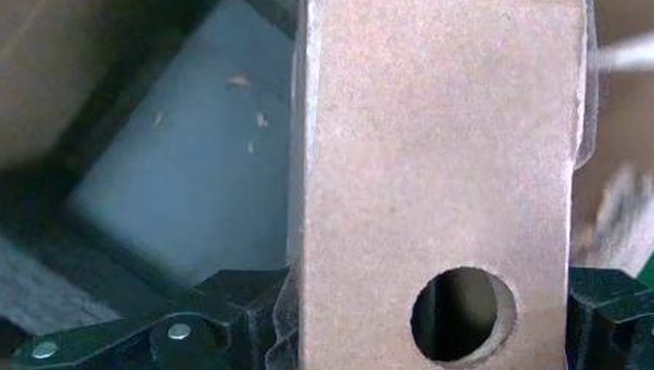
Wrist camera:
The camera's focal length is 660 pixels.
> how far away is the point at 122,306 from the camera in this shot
44.1 cm
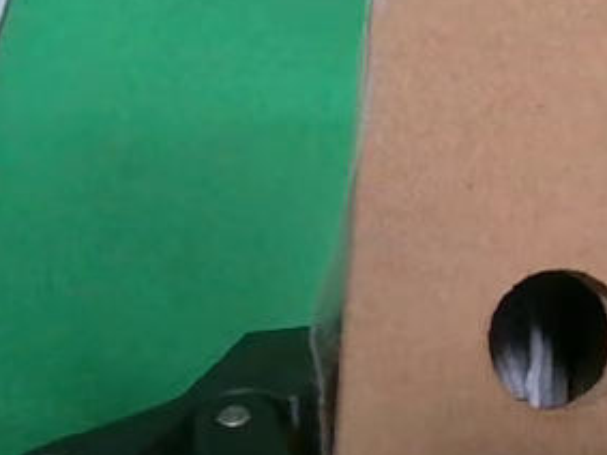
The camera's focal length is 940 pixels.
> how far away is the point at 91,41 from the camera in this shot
42.6 cm
